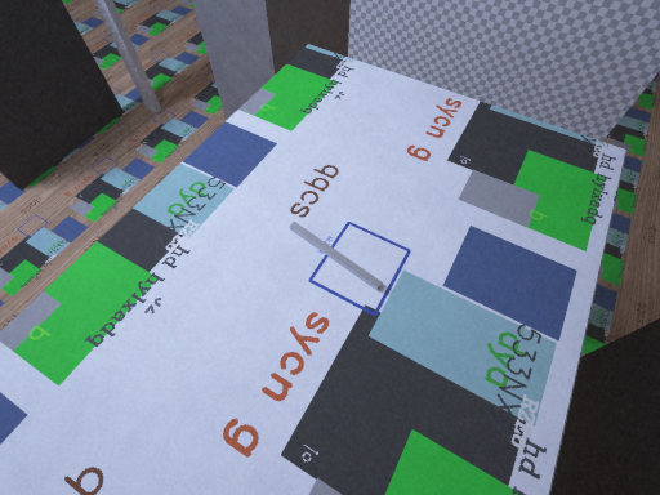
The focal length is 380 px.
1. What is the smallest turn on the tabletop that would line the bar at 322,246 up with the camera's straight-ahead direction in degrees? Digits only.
51
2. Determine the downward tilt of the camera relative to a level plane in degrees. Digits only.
58
